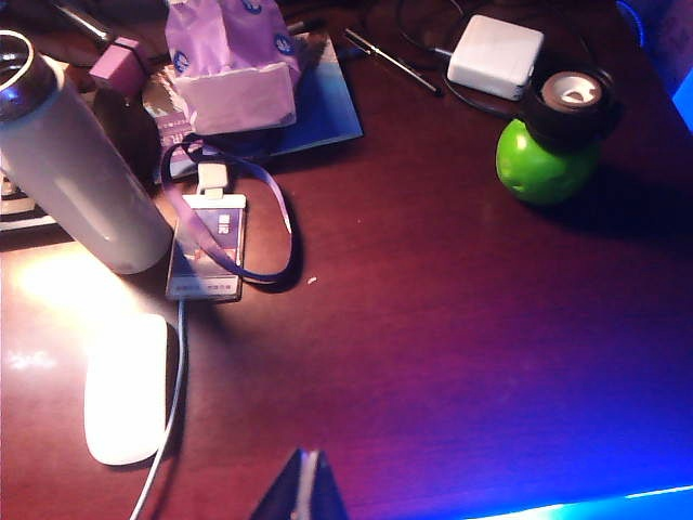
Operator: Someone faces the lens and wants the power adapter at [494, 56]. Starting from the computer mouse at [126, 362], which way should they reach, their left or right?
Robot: left
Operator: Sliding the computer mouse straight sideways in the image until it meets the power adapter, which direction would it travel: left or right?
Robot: right
